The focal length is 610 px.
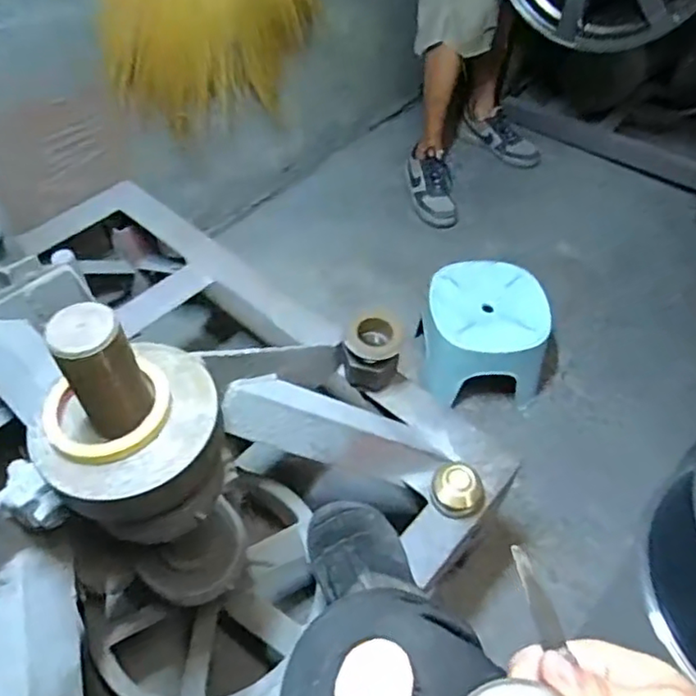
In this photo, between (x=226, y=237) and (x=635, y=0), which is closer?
(x=635, y=0)

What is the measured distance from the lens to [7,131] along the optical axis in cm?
96.1

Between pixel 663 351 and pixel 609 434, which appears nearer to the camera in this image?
pixel 609 434

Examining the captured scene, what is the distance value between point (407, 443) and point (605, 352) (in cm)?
62.1

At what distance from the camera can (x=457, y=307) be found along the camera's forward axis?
3.607 feet

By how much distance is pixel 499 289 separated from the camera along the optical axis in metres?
1.133

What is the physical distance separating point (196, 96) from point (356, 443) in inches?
30.41

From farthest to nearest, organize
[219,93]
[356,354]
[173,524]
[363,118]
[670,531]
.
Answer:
[363,118]
[219,93]
[670,531]
[356,354]
[173,524]

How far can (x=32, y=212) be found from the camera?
3.411 feet

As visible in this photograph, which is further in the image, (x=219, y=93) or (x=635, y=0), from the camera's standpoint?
(x=219, y=93)

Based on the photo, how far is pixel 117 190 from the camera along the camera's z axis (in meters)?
1.131

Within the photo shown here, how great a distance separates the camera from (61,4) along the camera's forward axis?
92.6 cm

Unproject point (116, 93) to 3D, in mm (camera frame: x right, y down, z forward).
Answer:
(-401, -441, 1064)

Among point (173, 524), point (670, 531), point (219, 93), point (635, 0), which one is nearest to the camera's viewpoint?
point (173, 524)

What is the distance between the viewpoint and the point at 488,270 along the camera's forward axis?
1164mm

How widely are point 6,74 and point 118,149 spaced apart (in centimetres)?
22.1

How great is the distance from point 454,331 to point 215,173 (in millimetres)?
636

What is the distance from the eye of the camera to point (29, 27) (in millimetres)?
910

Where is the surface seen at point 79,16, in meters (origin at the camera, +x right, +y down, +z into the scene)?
(-0.418, -0.517, 0.956)

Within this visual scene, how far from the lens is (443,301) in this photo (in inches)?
43.56

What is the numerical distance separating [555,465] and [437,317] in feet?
1.174

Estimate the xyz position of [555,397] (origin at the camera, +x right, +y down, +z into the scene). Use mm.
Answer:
(408, 96, 1189)

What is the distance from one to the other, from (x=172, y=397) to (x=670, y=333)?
121.5cm
